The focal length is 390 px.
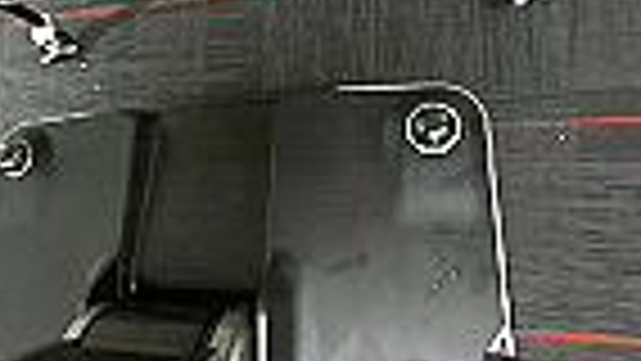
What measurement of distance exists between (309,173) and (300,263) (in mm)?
99

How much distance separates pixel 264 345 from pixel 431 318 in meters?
0.17

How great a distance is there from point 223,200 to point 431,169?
0.25 m

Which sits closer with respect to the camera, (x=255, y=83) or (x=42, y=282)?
(x=42, y=282)

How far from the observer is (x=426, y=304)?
39.9 centimetres

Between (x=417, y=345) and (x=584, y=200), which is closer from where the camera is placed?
(x=417, y=345)

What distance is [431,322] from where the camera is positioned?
15.59 inches

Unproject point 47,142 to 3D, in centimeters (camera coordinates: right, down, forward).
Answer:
(-37.5, -5.3, 51.0)

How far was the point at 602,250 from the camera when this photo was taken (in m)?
0.64

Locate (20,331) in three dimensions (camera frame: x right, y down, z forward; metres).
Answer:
(-0.374, 0.189, 0.460)

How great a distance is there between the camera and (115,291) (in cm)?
45.6

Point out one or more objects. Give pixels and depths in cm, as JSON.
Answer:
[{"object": "dark grey carpet floor", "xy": [602, 218], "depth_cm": 64.7}]

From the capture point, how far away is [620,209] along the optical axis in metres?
0.64

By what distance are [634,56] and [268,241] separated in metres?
0.64

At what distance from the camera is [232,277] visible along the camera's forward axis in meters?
0.46

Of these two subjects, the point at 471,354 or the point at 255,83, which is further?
the point at 255,83

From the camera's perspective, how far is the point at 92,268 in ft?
1.52

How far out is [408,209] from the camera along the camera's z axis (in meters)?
0.42
